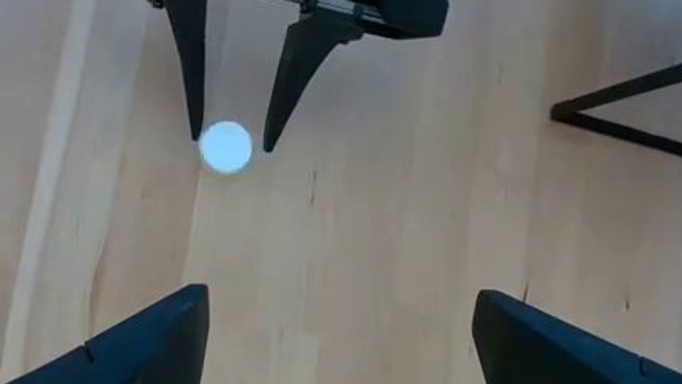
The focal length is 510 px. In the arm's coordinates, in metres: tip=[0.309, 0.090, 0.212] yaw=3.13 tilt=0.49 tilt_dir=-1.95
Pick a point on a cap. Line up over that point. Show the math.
Cap: at (226, 146)
Going straight down, the gripper lands at: (247, 290)
Offset right in the image ≈ -0.018 m
Offset up in the image ≈ 0.077 m
Image right, in the arm's axes = (cos(yaw), sin(yaw)) = (cos(3.13), sin(3.13)) = (-1.000, 0.012)
Image up, in the arm's axes = (-sin(yaw), cos(yaw)) = (-0.012, -1.000)
Move = offset right · image right + offset up · image up = -0.018 · (-1.000, 0.012) + 0.077 · (-0.012, -1.000) = (0.017, -0.077) m
New position = tip + move = (0.309, 0.090) + (0.017, -0.077) = (0.326, 0.013) m
Distance to move = √(0.017² + (-0.077)²) = 0.079 m
Lined up before the move (within 0.02 m)? 0.079 ≥ 0.02, so no
